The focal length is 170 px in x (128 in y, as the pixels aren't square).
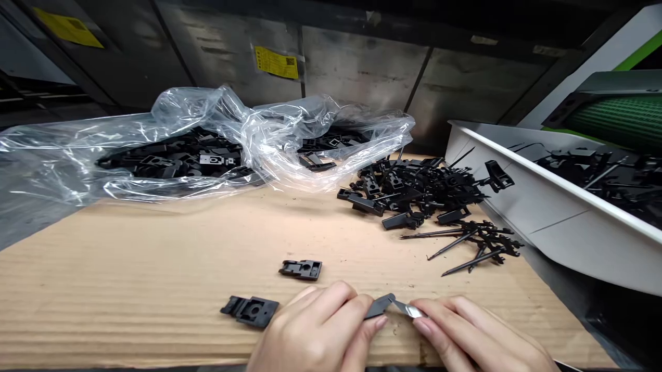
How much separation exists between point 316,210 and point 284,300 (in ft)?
0.424

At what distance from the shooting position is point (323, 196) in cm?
27.0

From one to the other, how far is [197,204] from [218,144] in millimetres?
140

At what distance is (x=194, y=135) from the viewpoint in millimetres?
356

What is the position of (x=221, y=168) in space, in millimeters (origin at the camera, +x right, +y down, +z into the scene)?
(-162, -36, 276)

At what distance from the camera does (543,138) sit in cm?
37.5

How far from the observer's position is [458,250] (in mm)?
193

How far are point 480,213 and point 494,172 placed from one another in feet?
0.343

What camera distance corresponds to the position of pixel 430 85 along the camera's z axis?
1.172ft

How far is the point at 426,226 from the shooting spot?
0.225m

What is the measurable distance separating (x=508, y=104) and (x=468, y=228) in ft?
1.523

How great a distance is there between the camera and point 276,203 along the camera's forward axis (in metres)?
0.256

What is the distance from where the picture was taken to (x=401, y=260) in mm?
184

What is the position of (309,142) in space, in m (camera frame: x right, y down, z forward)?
(-0.045, -0.130, 0.378)

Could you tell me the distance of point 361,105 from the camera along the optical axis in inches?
13.36

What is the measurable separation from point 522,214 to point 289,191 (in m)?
0.368

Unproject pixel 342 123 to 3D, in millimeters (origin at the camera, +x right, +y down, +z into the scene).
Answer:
(30, -203, 404)
